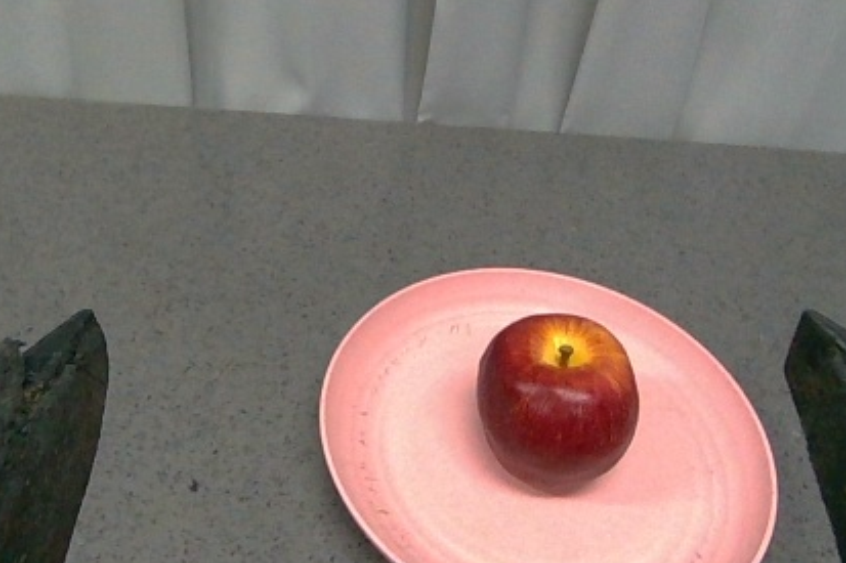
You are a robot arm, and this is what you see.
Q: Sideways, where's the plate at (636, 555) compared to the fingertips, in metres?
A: Maybe 0.116 metres right.
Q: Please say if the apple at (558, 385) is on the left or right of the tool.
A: Looks like right.
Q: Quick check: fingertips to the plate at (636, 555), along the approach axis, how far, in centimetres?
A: 16.1 centimetres in the pointing direction.
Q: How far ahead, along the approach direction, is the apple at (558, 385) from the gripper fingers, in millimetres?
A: The apple at (558, 385) is 197 millimetres ahead.
